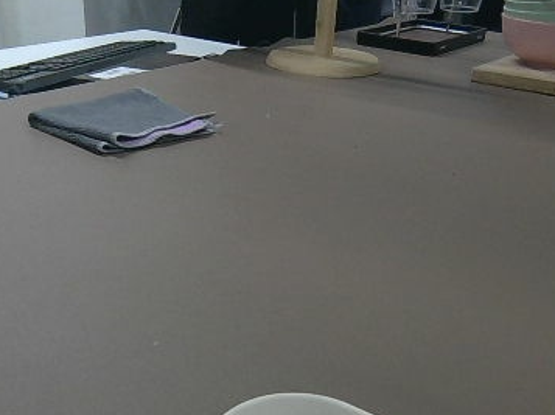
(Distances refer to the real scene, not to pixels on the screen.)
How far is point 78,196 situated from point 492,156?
1.136 feet

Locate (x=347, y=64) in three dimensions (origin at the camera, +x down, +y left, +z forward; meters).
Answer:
(-0.179, -0.088, 0.923)

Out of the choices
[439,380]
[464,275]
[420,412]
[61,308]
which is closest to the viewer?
[420,412]

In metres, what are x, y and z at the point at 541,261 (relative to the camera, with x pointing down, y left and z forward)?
(0.033, -0.159, 0.433)

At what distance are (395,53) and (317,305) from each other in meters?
0.768

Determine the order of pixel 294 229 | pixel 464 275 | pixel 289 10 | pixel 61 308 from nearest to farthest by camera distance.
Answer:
pixel 61 308 < pixel 464 275 < pixel 294 229 < pixel 289 10

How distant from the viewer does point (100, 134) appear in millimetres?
600

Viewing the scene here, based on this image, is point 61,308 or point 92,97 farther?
point 92,97

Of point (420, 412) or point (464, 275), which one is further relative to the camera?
point (464, 275)

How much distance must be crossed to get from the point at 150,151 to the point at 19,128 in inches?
5.22

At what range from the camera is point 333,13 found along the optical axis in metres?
0.944

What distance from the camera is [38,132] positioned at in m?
0.631

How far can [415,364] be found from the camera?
32.5 cm

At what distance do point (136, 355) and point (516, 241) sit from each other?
0.258m

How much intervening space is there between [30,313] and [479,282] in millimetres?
241

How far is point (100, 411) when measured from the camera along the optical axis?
285 millimetres

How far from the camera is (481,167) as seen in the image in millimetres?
596

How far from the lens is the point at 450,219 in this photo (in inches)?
19.16

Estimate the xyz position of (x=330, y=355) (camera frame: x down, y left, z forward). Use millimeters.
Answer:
(68, -24, 330)

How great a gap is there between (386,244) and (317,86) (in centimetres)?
43.1

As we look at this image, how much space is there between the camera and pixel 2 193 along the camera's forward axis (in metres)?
0.497

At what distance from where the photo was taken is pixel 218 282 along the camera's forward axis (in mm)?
392
